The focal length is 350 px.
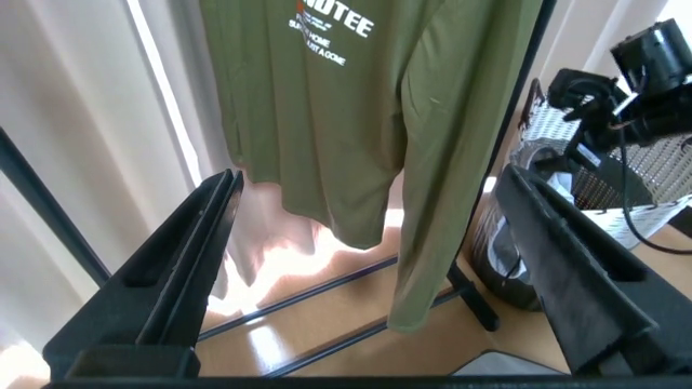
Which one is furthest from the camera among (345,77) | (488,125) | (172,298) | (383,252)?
(383,252)

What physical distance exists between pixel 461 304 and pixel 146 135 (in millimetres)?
802

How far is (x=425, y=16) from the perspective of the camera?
29.0 centimetres

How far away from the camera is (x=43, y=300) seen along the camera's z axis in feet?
2.36

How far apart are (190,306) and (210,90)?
0.52 metres

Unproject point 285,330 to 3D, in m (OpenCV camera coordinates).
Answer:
(-0.136, 0.330, 0.857)

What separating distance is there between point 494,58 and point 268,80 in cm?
30.7

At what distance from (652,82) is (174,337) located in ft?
1.62

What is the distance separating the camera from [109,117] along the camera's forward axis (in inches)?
21.84

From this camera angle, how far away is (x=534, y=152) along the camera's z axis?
0.55 meters

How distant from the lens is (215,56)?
0.51 metres

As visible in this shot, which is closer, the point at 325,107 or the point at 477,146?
the point at 477,146

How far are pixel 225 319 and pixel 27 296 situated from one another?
1.275 feet

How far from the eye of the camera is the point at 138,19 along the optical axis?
17.68 inches

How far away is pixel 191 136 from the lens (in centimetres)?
57.8

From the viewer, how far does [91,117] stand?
0.56m

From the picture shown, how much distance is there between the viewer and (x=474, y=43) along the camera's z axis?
0.28 meters

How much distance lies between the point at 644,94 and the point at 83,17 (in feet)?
2.20

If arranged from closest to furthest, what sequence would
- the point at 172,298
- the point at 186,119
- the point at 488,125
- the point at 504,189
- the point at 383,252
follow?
the point at 172,298 → the point at 504,189 → the point at 488,125 → the point at 186,119 → the point at 383,252

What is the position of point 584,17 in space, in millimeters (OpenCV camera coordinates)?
(612, -444, 892)

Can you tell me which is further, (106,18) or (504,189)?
(106,18)

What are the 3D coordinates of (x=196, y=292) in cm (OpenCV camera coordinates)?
(-4.6, 3.1, 11.2)

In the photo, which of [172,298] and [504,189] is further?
[504,189]
